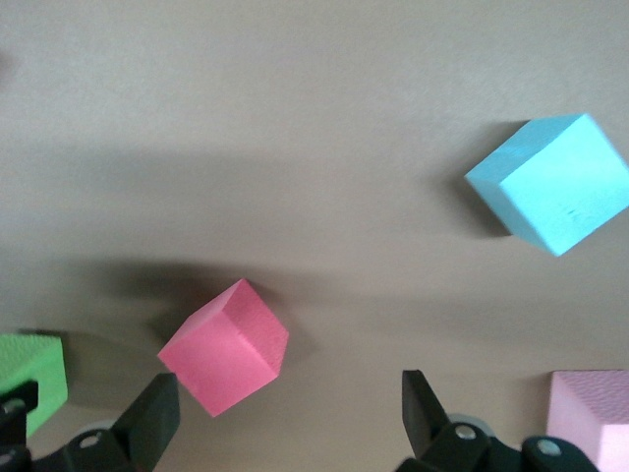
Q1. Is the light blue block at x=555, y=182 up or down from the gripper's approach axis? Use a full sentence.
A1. To aim directly at the light blue block at x=555, y=182, the end effector must shift, in its own frame, up.

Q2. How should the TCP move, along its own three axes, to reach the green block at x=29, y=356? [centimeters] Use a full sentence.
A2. Measured from the fingertips in the tool frame, the green block at x=29, y=356 lies 21.1 cm left, 4.7 cm down and 12.6 cm forward.

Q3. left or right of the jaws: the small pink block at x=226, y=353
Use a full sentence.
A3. To reach the small pink block at x=226, y=353, the hand has to go left.

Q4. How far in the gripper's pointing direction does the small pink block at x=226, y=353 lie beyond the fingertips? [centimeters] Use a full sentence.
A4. Looking down the gripper's axis, the fingertips are behind the small pink block at x=226, y=353 by 8.5 cm.

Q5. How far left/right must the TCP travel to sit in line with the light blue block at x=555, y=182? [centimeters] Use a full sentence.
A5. The left-right offset of the light blue block at x=555, y=182 with respect to the end effector is 14.9 cm right.

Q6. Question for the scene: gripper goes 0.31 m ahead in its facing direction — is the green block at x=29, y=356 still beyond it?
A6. No.

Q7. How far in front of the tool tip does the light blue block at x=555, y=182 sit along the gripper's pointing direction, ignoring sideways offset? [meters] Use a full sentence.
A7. Depth-wise, along the approach, the light blue block at x=555, y=182 lies in front of the fingers by 0.063 m.

